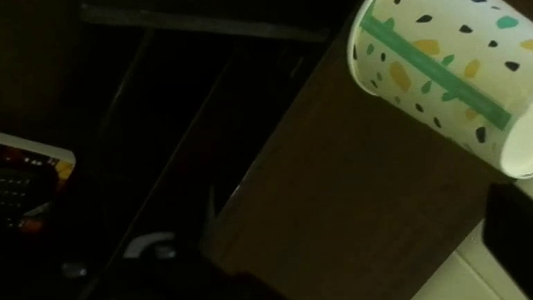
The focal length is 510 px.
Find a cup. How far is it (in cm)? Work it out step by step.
Position in the image: (450, 54)
Edges: (431, 126), (519, 12)
Apparent size = sqrt((519 - 431)^2 + (126 - 12)^2) = 144 px
True size ≈ 6.7 cm
Depth = focal length * true size / apparent size = 510 * 6.7 / 144 = 23.7 cm
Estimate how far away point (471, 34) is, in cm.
23.8
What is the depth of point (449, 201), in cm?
43.2
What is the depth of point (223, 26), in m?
0.286
